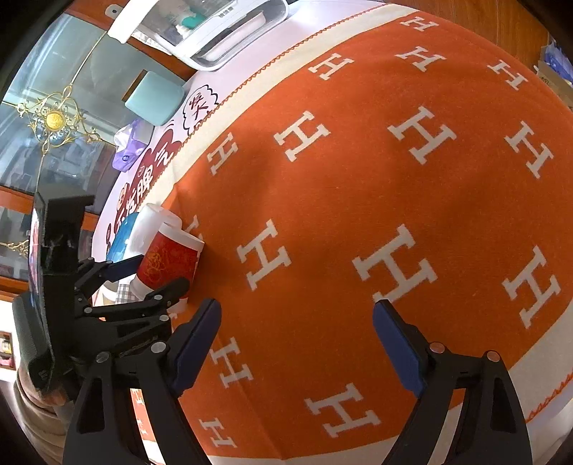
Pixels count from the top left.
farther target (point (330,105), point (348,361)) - point (330,105)
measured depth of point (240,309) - 0.195 m
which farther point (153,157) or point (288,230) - point (153,157)
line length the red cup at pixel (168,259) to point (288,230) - 0.120 m
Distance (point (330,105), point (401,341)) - 0.213 m
